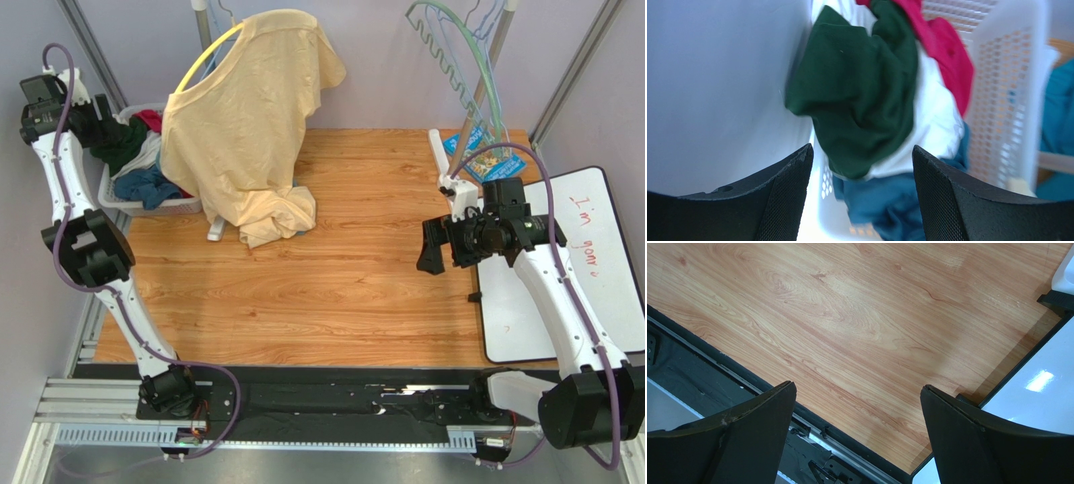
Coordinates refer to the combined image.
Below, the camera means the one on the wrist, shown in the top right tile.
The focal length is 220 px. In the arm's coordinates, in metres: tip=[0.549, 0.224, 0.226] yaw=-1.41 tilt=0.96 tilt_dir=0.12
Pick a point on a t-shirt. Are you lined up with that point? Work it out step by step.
T-shirt: pixel (862, 100)
Where the gripper would land, going straight down: (859, 147)
Offset right in the picture ≈ 0.004 m
Offset up in the picture ≈ 0.046 m
Picture right, in the arm's axes = (cos(yaw), sin(yaw)) = (cos(-1.41), sin(-1.41)) = (0.160, -0.987)
Picture up, in the arm's axes = (-sin(yaw), cos(yaw)) = (0.987, 0.160)
Move = offset right × picture right + offset up × picture up = 0.004 × (0.160, -0.987) + 0.046 × (0.987, 0.160) = (0.046, 0.003) m
Goal = tip + move = (0.549, 0.224) + (0.046, 0.003) = (0.595, 0.227) m
Distance to move = √(0.046² + 0.003²) = 0.046 m
Lined up (within 0.02 m)? 0.046 ≥ 0.02, so no
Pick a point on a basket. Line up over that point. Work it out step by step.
Basket: pixel (997, 100)
Where the gripper would land, going straight down: (859, 147)
Offset right in the picture ≈ 0.203 m
Offset up in the picture ≈ 0.064 m
Picture right, in the arm's axes = (cos(yaw), sin(yaw)) = (cos(-1.41), sin(-1.41)) = (0.160, -0.987)
Picture up, in the arm's axes = (-sin(yaw), cos(yaw)) = (0.987, 0.160)
Move = offset right × picture right + offset up × picture up = 0.203 × (0.160, -0.987) + 0.064 × (0.987, 0.160) = (0.096, -0.190) m
Goal = tip + move = (0.549, 0.224) + (0.096, -0.190) = (0.645, 0.034) m
Distance to move = √(0.096² + (-0.190)²) = 0.213 m
Already lined up (within 0.02 m)? 0.213 ≥ 0.02, so no
